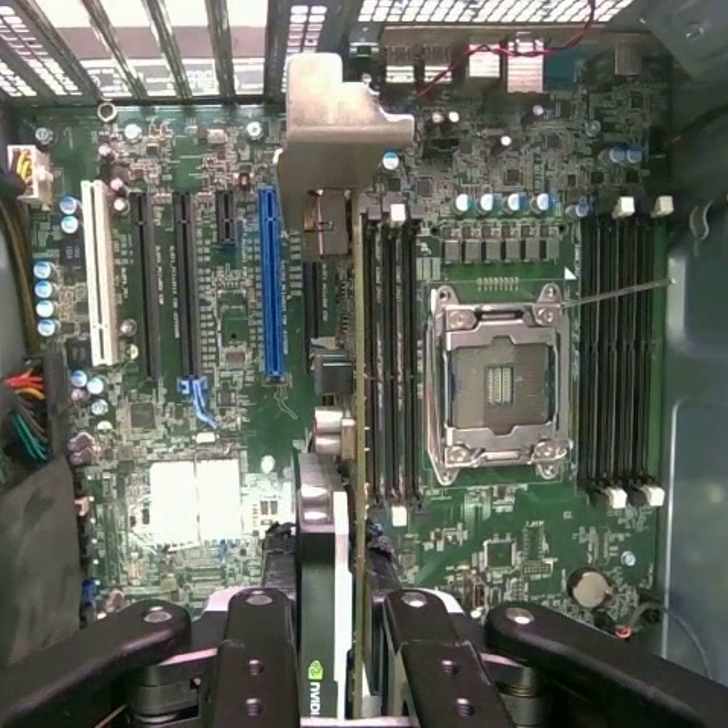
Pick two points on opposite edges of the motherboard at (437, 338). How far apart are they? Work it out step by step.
Physical size ~ 31.4 cm
Opposite edges: (46, 338), (661, 338)
Size in pixels = 661 - 46 = 615 px
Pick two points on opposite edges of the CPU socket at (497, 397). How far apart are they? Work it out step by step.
Physical size ~ 8.3 cm
Opposite edges: (495, 303), (499, 465)
Size in pixels = sqrt((499 - 495)**2 + (465 - 303)**2) = 162 px
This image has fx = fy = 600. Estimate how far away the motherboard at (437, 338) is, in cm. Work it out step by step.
Depth = focal length * physical size / size in pixels = 600 * 31.4 / 615 = 30.6 cm
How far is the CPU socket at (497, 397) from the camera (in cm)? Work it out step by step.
Depth = focal length * physical size / size in pixels = 600 * 8.3 / 162 = 30.7 cm
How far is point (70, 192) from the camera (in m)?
0.286
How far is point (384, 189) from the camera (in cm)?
29.6
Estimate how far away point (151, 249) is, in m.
0.290
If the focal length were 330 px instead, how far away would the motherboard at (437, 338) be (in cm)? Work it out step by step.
Depth = focal length * physical size / size in pixels = 330 * 31.4 / 615 = 16.8 cm
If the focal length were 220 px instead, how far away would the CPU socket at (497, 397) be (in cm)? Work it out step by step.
Depth = focal length * physical size / size in pixels = 220 * 8.3 / 162 = 11.3 cm
